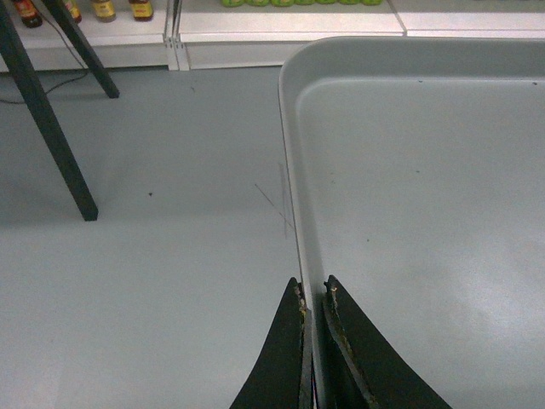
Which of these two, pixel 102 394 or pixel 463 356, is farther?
pixel 102 394

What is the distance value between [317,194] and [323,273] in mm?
33

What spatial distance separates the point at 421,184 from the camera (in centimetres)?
13.3

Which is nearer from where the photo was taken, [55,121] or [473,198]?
[473,198]

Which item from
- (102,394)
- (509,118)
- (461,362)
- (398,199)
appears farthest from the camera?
(102,394)

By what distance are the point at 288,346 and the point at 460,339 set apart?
0.203ft

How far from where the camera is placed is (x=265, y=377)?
0.213ft

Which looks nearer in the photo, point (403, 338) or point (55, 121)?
point (403, 338)

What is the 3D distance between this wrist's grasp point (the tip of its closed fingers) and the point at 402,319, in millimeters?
31

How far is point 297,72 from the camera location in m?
0.158

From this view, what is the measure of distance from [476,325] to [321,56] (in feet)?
0.413

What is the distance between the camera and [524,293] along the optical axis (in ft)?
0.375

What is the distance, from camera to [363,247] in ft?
0.383

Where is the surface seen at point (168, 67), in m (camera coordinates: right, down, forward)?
(-0.462, -0.602, 1.434)

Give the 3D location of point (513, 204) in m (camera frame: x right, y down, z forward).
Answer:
(0.090, -0.002, 0.131)

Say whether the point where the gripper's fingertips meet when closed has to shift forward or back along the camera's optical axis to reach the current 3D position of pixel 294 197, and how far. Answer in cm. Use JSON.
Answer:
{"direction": "forward", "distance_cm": 2.2}

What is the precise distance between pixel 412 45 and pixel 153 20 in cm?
142.7

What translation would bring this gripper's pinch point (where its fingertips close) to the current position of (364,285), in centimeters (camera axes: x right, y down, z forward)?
(1.9, 0.1, 0.9)

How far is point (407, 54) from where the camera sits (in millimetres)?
162

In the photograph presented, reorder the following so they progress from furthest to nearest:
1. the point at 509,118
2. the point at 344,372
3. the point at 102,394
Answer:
1. the point at 102,394
2. the point at 509,118
3. the point at 344,372

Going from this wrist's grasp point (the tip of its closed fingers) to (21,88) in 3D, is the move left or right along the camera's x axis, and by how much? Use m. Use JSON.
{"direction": "left", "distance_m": 0.576}

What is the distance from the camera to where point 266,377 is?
0.065 meters

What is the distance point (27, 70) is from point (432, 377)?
0.956m

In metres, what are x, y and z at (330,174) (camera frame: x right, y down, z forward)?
(0.020, -0.015, 0.135)

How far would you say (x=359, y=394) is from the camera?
6.9 centimetres

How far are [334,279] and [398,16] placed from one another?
1618mm

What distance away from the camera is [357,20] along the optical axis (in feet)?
4.529
